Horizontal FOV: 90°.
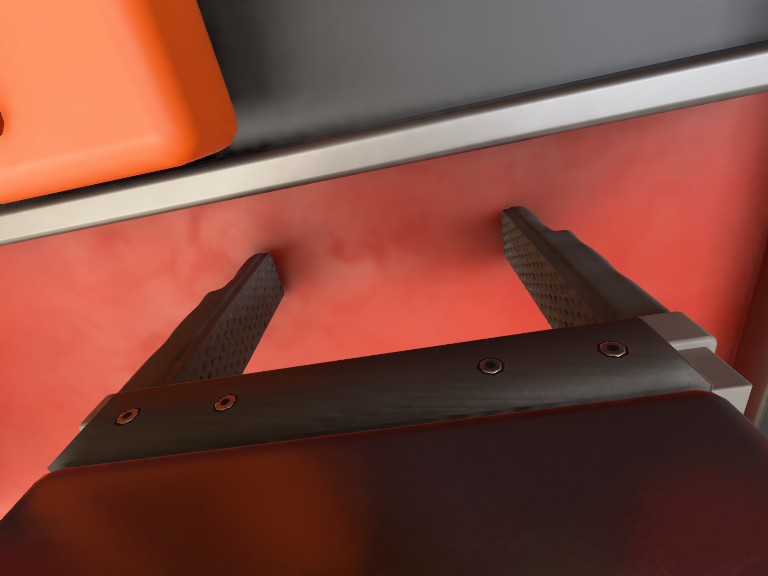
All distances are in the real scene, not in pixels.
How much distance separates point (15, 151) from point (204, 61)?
0.045 meters

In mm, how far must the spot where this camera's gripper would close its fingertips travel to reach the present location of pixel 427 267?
21

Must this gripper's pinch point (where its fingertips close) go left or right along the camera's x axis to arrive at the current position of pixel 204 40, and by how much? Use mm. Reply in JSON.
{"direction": "left", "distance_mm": 46}

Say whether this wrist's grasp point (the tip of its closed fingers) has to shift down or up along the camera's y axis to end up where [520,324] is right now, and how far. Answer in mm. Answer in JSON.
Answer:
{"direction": "down", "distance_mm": 36}

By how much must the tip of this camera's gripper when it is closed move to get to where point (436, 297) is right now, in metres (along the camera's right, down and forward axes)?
(0.026, 0.021, 0.011)

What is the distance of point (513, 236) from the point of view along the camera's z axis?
6.31 inches

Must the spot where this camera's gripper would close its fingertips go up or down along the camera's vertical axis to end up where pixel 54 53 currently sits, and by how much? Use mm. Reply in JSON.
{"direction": "up", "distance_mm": 28}

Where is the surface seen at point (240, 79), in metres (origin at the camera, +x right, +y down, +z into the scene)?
(-0.048, -0.070, 0.129)

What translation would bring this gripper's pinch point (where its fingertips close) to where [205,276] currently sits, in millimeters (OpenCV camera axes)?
(-92, 11, 8)

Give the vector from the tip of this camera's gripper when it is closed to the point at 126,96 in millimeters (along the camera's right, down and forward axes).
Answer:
(-52, -21, -109)

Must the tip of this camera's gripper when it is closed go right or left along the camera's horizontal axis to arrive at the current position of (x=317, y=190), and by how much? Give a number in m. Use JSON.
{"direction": "left", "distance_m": 0.031}

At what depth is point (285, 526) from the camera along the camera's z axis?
0.048 metres

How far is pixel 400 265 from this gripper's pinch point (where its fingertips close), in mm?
9

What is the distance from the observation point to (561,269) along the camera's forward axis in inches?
4.53

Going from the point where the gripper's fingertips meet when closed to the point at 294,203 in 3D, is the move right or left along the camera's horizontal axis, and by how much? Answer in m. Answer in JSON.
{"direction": "left", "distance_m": 0.042}

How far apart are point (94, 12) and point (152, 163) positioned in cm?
2.7

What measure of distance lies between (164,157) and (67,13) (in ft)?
0.090

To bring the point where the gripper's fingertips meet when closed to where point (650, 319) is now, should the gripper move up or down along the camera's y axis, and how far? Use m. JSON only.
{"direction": "down", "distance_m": 0.023}

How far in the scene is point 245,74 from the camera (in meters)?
0.128

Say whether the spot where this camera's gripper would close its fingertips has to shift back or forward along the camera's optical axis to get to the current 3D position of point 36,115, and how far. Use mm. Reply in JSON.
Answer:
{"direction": "back", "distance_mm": 107}
